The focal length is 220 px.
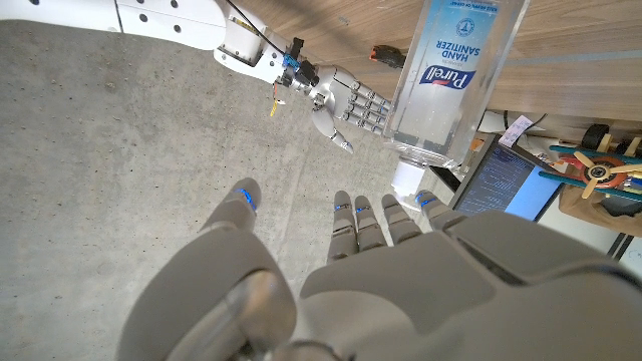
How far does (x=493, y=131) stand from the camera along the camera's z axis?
2.502 feet

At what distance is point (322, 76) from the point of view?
1.431ft

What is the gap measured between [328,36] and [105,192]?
0.796 meters

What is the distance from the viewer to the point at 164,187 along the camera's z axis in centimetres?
78.3

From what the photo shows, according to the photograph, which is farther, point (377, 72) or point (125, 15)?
point (377, 72)

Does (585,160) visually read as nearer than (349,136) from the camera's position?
Yes

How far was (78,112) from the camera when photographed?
0.618 metres

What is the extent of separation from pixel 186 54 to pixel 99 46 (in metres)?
0.202

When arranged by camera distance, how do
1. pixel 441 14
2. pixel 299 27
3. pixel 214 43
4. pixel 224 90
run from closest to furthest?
pixel 441 14, pixel 214 43, pixel 299 27, pixel 224 90

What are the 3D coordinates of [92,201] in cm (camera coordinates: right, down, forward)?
(-71.5, 2.7, 69.3)

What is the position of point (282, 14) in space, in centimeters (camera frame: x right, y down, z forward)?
(-8.5, -35.1, 47.9)

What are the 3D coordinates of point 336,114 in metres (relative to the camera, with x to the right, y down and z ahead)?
(0.032, -0.155, 0.489)

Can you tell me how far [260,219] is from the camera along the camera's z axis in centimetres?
102.5

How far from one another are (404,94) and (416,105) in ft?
0.059

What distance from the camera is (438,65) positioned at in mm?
218

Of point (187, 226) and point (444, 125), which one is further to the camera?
point (187, 226)

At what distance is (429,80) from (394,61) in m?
0.277

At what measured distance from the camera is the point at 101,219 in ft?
2.362

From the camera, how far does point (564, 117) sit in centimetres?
61.2

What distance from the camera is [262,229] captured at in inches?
41.29

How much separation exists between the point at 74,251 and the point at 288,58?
0.890 m

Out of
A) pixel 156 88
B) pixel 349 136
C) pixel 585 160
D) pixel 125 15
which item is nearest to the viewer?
pixel 125 15

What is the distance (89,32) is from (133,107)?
0.179m
